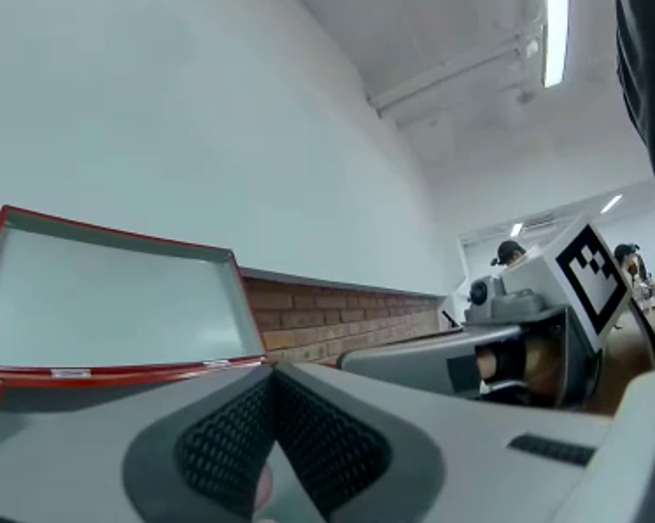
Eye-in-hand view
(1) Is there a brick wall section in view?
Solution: Yes, there is.
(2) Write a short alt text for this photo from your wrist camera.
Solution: A gripper with dark textured fingertips faces a red-edged container, with a white and brick wall behind it.
(3) Give me the range from the camera to the spot at pixel (505,147).
Solution: around 3.04 m
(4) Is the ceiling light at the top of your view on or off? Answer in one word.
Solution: On
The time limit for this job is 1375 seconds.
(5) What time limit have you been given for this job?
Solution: The time limit is 1375 seconds.
(6) Has the spot at pixel (475,65) got more than 3 m of space between it and the camera? Write 1 for yes and 0 for no.
Solution: 0
(7) Measure the point at pixel (105,303) to the spot at pixel (508,221), straight line.
Solution: around 3.71 m
